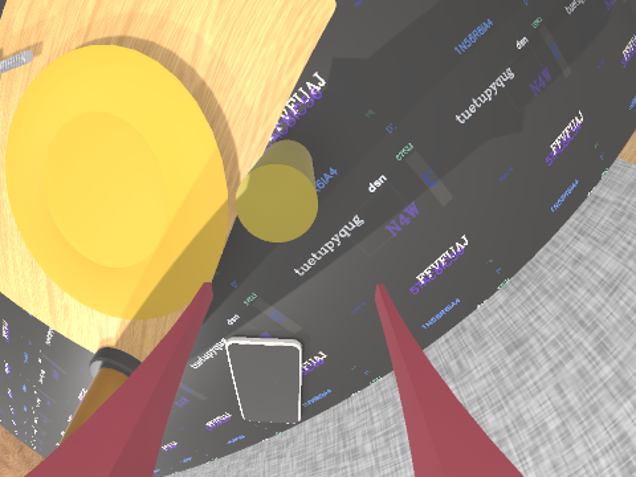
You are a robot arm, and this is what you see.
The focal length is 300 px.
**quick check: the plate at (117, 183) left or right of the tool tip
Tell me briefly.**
I'm going with left.

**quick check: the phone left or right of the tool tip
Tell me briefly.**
I'm going with left.

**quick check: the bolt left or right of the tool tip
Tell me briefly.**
I'm going with left.

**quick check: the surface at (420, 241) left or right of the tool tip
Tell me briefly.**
I'm going with right.

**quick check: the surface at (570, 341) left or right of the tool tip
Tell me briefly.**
I'm going with right.

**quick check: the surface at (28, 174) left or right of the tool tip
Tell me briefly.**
I'm going with left.

